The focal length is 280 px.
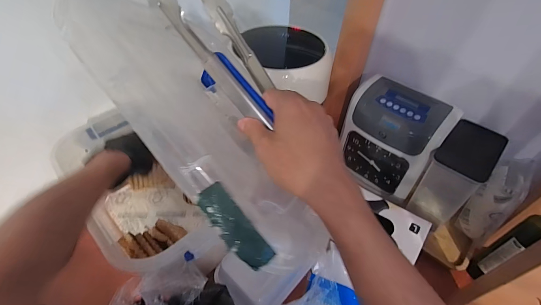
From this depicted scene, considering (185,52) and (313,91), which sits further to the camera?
(313,91)

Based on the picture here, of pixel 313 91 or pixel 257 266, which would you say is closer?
pixel 257 266

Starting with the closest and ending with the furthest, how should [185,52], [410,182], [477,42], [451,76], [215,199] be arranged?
[215,199]
[185,52]
[477,42]
[451,76]
[410,182]

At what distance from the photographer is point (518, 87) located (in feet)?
1.483

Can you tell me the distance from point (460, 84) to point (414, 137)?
0.133 m

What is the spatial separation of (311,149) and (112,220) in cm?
53.6

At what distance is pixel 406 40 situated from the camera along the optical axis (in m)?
0.535

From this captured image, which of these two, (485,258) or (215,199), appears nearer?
(215,199)

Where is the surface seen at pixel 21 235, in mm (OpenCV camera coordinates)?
(-220, 73, 245)

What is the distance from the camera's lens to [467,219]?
0.550m

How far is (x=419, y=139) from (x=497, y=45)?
0.611ft

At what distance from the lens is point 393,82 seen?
565 mm

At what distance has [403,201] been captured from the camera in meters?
0.598

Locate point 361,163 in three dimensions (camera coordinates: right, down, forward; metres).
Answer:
(0.207, 0.024, 0.628)

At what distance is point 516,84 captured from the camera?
1.484 ft

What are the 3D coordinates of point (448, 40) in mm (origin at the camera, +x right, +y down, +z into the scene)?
(316, -197, 490)

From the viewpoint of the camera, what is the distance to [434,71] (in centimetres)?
52.9

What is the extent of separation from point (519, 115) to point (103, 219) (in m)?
0.812

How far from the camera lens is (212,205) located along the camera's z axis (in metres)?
0.202

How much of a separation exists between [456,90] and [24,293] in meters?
0.665

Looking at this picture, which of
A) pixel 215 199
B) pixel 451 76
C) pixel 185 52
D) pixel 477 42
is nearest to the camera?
pixel 215 199

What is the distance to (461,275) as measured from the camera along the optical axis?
0.518 meters

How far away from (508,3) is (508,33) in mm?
43
